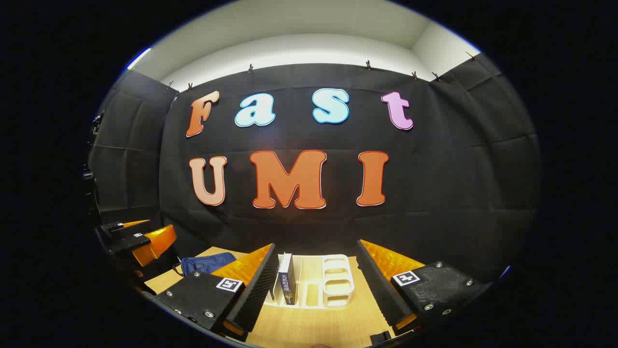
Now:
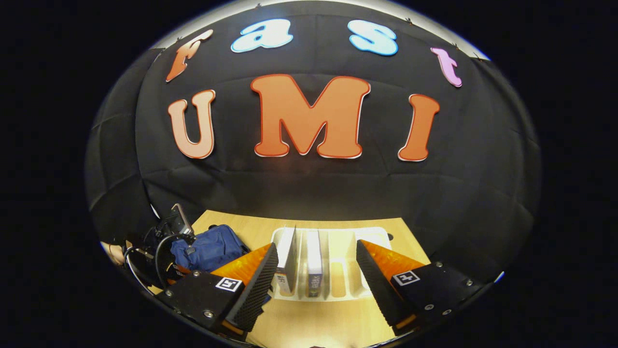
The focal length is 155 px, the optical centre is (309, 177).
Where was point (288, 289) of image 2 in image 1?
[271, 297]
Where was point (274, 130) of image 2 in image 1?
[265, 190]
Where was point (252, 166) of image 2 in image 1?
[251, 214]
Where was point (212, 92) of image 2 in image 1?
[224, 158]
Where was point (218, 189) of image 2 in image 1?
[224, 230]
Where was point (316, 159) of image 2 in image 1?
[294, 209]
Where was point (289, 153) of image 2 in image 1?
[276, 206]
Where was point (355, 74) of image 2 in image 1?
[316, 145]
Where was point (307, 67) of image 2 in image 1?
[285, 145]
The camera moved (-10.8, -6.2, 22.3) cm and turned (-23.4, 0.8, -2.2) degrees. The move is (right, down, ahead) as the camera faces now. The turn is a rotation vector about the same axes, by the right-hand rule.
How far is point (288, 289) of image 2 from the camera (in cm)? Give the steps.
Same point in image 1: (271, 297)
Lens distortion: too large to triangulate
Depth by eye ≈ 32.5 cm
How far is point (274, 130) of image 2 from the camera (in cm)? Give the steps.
Same point in image 1: (265, 190)
Lens distortion: too large to triangulate
Depth by eye ≈ 46.4 cm
